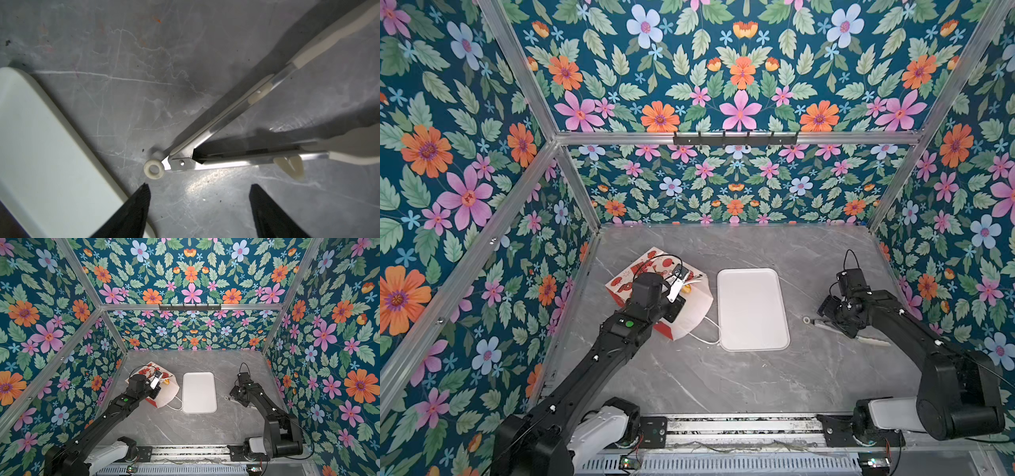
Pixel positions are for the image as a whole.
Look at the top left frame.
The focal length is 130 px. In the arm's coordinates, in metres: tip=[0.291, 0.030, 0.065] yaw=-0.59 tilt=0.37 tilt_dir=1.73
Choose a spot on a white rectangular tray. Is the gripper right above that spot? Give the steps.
White rectangular tray: pixel (41, 144)
Going straight down, the gripper lands at: (207, 162)
Offset right in the picture ≈ -0.244 m
Offset up in the picture ≈ -0.007 m, after correcting for the viewing angle (in raw pixels, the point is above the landing spot)
Picture right, in the arm's axes = (cos(yaw), sin(yaw)) = (cos(-0.59), sin(-0.59)) = (0.831, -0.556)
Picture up, in the arm's axes = (-sin(yaw), cos(yaw)) = (0.556, 0.831)
Move = offset right × picture right + offset up × picture up = -0.244 × (0.831, -0.556) + (-0.007) × (0.556, 0.831) = (-0.207, 0.130) m
Goal = tip + move = (0.291, 0.030) + (-0.207, 0.130) = (0.084, 0.160) m
Distance to move = √((-0.207)² + 0.130²) = 0.244 m
Lined up (within 0.02 m)? 0.244 ≥ 0.02, so no
